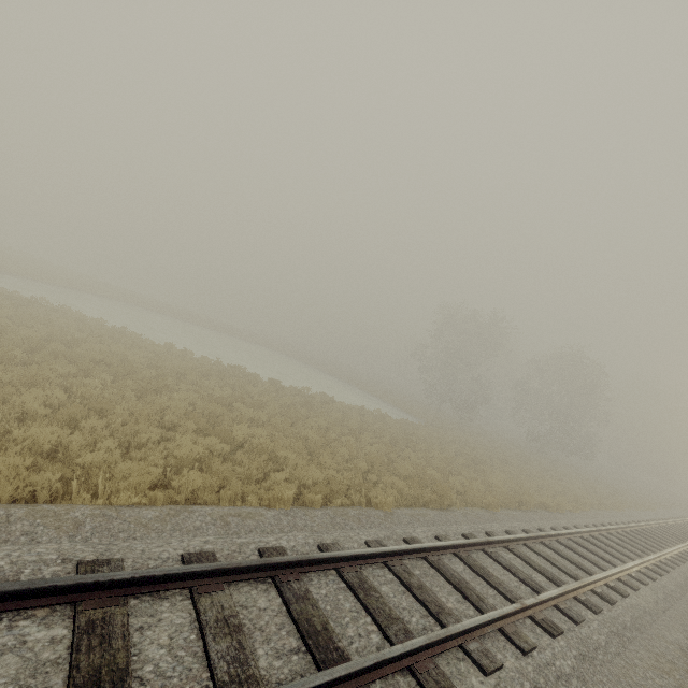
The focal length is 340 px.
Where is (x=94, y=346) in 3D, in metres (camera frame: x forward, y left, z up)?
(13.48, 9.79, -0.11)

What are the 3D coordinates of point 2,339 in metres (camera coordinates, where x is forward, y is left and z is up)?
(10.60, 10.52, 0.15)

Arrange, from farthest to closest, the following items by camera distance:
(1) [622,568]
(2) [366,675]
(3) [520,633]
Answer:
(1) [622,568] > (3) [520,633] > (2) [366,675]

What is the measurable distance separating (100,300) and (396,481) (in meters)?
33.9

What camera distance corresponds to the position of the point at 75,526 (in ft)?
14.5

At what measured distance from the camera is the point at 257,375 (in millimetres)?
20844

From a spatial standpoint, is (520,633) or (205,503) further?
(205,503)

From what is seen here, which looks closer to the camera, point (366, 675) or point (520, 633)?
point (366, 675)

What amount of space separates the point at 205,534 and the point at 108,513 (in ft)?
4.52

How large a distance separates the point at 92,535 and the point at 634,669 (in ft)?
28.9

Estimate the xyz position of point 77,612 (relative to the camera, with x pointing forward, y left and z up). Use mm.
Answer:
(3182, 2461, -2481)

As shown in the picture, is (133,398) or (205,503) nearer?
(205,503)

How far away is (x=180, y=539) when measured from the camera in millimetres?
4809

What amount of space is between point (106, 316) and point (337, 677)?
29.2m

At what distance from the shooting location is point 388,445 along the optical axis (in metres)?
14.2

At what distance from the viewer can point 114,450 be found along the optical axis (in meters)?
6.89

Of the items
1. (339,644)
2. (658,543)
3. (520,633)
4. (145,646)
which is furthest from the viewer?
(658,543)

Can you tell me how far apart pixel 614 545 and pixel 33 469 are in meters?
17.0

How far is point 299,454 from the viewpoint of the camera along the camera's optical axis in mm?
10594

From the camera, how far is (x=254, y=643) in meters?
3.59

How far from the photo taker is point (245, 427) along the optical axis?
10.4 m
